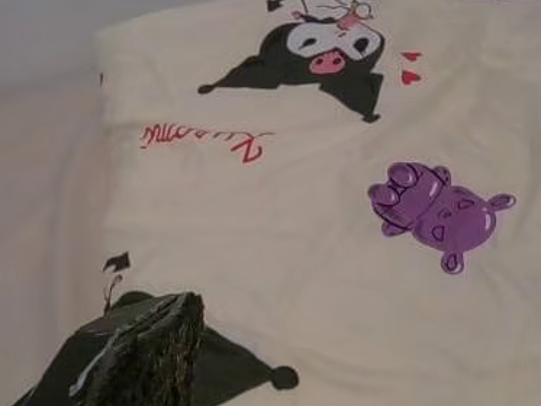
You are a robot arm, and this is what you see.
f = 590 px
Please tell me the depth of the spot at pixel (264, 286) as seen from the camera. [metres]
0.452 m.

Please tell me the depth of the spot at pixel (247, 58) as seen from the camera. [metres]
0.707 m.

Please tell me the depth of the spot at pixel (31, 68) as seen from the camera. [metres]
0.904 m.

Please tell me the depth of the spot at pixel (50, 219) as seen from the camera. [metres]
0.669 m.

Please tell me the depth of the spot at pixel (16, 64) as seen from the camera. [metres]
0.898 m.

